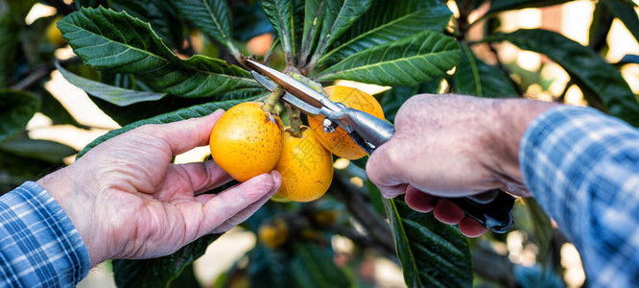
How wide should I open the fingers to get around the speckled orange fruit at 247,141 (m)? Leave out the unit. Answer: 0.047
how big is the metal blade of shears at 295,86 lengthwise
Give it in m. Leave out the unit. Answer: 0.070
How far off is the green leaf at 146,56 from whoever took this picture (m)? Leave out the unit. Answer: 0.454
